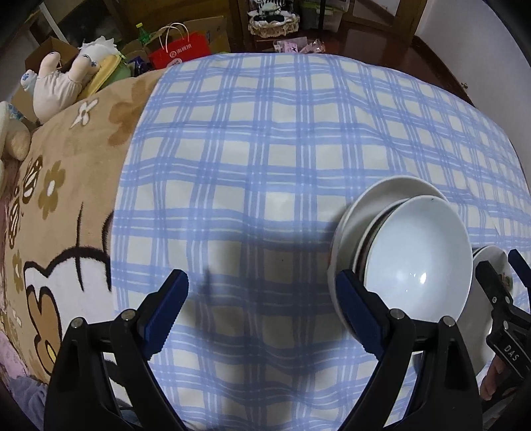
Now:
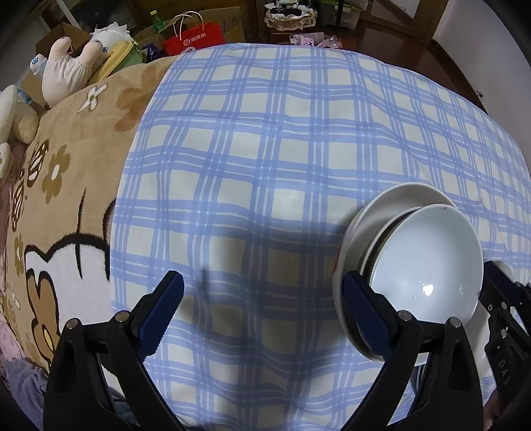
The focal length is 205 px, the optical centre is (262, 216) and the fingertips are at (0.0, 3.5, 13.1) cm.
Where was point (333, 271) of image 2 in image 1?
[327, 267]
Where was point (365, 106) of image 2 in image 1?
[348, 108]
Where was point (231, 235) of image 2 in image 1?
[228, 239]
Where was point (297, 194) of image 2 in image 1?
[288, 196]
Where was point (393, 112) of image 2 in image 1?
[376, 111]
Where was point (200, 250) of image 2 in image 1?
[198, 255]
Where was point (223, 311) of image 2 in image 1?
[224, 312]
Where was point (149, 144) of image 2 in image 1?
[144, 156]
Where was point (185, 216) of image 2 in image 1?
[182, 223]
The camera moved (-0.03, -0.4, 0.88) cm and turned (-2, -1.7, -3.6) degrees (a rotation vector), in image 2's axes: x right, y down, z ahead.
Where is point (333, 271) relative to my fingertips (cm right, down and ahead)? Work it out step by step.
In image 1: (327, 267)
Lens distortion: small
With the camera's turn undone = (327, 267) rotated by (2, 1.7, 3.6) degrees = (330, 264)
Disparity in y = 264 - 271 = -7 px, too small to triangulate
Estimated depth ≈ 13.7 cm
Right of the camera ≈ 5.1 cm
Down from the camera ≈ 4.0 cm
Offset = (right, down, depth) - fingertips = (5.1, 4.0, 13.7) - (0.0, 3.5, 13.1) = (5.1, 0.5, 0.6) cm
Would closing now pinch that exact spot? no
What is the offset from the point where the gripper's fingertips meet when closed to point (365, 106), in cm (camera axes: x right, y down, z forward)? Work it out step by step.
In image 1: (348, 108)
Lens distortion: too large to triangulate
Estimated depth ≈ 18.5 cm
Right of the camera ≈ 11.5 cm
Down from the camera ≈ -12.3 cm
Offset = (right, down, depth) - fingertips = (11.5, -12.3, 18.5) - (0.0, 3.5, 13.1) = (11.5, -15.8, 5.4) cm
Would closing now pinch that exact spot? no
